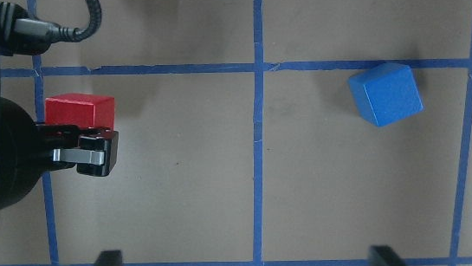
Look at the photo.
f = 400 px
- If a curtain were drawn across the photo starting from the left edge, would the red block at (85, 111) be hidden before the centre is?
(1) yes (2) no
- (1) yes
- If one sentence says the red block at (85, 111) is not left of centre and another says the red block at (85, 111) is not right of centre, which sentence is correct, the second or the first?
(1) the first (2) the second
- (2) the second
